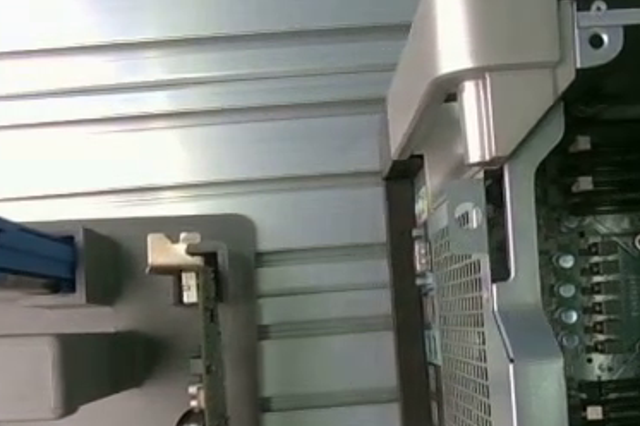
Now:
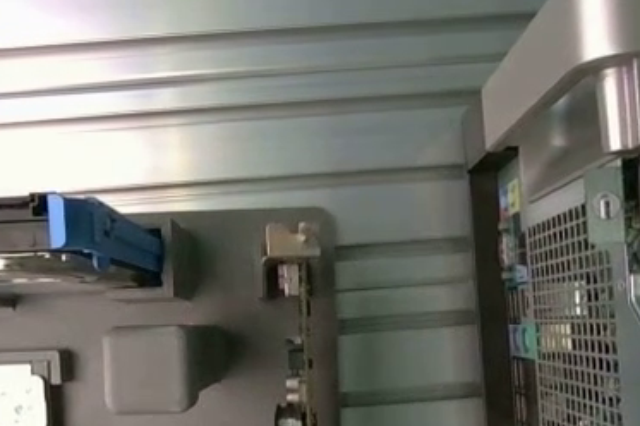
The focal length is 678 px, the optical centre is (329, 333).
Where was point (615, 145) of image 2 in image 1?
[474, 157]
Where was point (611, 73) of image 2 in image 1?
[469, 85]
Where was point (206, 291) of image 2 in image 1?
[129, 297]
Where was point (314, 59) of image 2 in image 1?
[235, 67]
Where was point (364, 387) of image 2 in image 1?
[286, 392]
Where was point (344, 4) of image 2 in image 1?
[264, 13]
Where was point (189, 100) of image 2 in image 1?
[112, 108]
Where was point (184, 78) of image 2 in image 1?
[107, 86]
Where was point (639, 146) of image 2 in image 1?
[495, 158]
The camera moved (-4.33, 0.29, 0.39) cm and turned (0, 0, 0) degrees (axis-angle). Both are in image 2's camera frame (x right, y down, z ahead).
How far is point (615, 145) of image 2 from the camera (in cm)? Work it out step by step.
Same point in image 1: (474, 157)
Lens distortion: small
With the camera's turn undone = (474, 157) rotated by (0, 0, 0) degrees = (474, 157)
Parallax in x = 474 − 615 = -141 px
Pixels from centre = 474 − 329 = 145 px
Depth = (focal length × move right − pixels from centre × move ahead) / parallax = (678 × (-4.33) − 145 × 0.39) / (-141) = (-2935.74 − 56.55) / (-141) = -2992.29 / (-141) = 21.2 cm
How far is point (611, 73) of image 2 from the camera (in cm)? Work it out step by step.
Same point in image 1: (469, 85)
Lens distortion: small
With the camera's turn undone = (469, 85) rotated by (0, 0, 0) degrees = (469, 85)
Parallax in x = 469 − 611 = -142 px
Pixels from centre = 469 − 329 = 140 px
Depth = (focal length × move right − pixels from centre × move ahead) / parallax = (678 × (-4.33) − 140 × 0.39) / (-142) = (-2935.74 − 54.6) / (-142) = -2990.34 / (-142) = 21.1 cm
